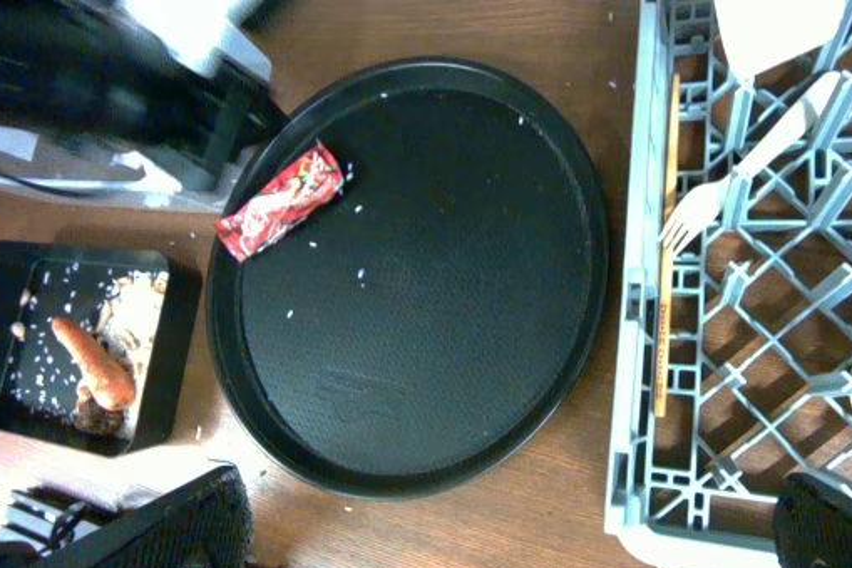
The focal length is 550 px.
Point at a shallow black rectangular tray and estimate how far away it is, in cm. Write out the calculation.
Position in the image: (15, 262)
Edge pixels: (55, 441), (95, 249)
Size in the image = √((95 - 55)² + (441 - 249)²) = 196 px
True size ≈ 19.4 cm
Distance = focal length · true size / size in the image = 550 · 19.4 / 196 = 54.4 cm
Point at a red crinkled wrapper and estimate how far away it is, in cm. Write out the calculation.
Position in the image: (305, 185)
Edge pixels: (228, 247), (335, 161)
Size in the image = √((335 - 228)² + (247 - 161)²) = 137 px
True size ≈ 12.3 cm
Distance = focal length · true size / size in the image = 550 · 12.3 / 137 = 49.4 cm
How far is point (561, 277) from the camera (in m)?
0.408
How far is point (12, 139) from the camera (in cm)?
57.6
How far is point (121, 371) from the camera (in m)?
0.510
